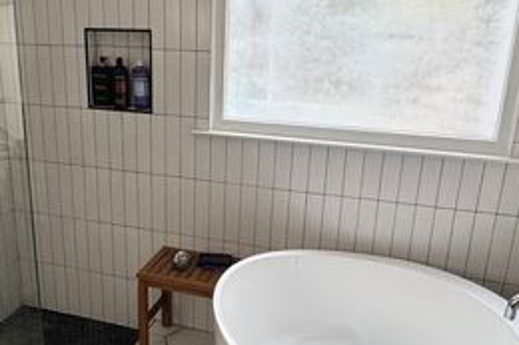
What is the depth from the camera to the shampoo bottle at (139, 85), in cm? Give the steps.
Edges: (141, 63), (141, 112)
Physical size parallel to the image plane ≈ 21.0 cm
Size in pixels = 112 − 63 = 49 px
Focal length ≈ 550 px
Depth = focal length × physical size ÷ size in pixels = 550 × 21.0 ÷ 49 = 235.7 cm
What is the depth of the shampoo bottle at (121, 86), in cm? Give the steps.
Edges: (120, 57), (121, 110)
Physical size parallel to the image plane ≈ 22.9 cm
Size in pixels = √((121 − 120)² + (110 − 57)²) = 53 px
Depth = focal length × physical size ÷ size in pixels = 550 × 22.9 ÷ 53 = 237.6 cm
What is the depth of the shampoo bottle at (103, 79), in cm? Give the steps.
Edges: (101, 55), (102, 109)
Physical size parallel to the image plane ≈ 23.5 cm
Size in pixels = √((102 − 101)² + (109 − 55)²) = 54 px
Depth = focal length × physical size ÷ size in pixels = 550 × 23.5 ÷ 54 = 239.4 cm
